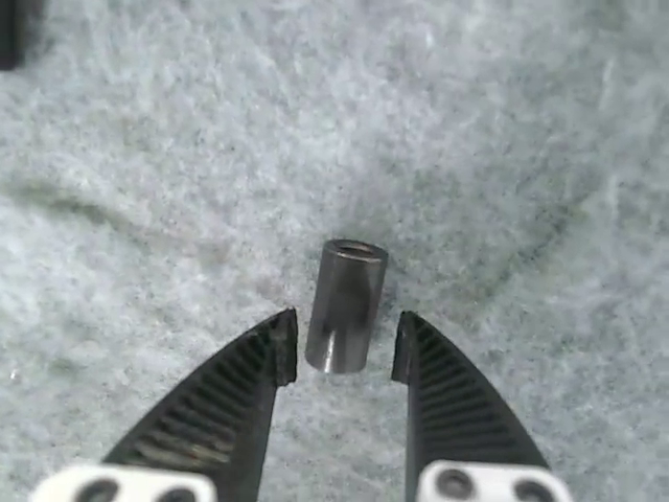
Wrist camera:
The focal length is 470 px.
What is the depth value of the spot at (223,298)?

Estimated at 0.149 meters.

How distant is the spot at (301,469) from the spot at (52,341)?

They're about 0.093 meters apart.

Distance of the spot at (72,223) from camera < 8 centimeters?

no

